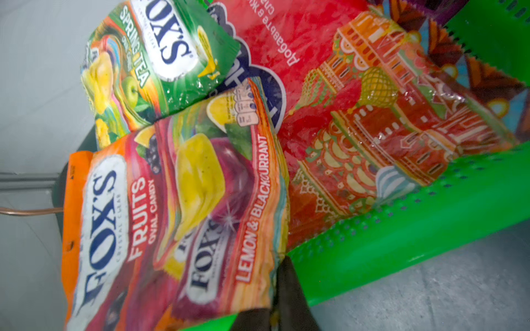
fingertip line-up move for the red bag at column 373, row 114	6.3 cm to the right / 6.1 cm up
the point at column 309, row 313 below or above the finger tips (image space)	below
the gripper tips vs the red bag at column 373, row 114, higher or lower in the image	lower
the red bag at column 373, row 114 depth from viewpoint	11.5 cm
